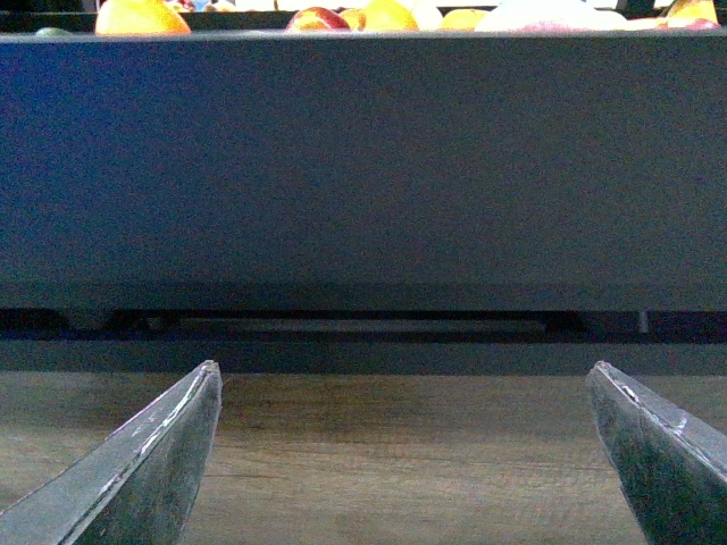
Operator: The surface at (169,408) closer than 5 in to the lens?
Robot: Yes
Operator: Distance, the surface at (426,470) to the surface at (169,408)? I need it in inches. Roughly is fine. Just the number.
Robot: 10
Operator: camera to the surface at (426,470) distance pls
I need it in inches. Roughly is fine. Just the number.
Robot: 12
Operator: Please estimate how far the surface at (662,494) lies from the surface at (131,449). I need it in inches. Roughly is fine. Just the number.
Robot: 4
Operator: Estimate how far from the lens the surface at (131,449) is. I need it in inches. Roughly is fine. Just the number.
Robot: 3
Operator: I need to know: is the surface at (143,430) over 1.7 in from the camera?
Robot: Yes
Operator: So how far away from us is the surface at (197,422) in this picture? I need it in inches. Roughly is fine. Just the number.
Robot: 3
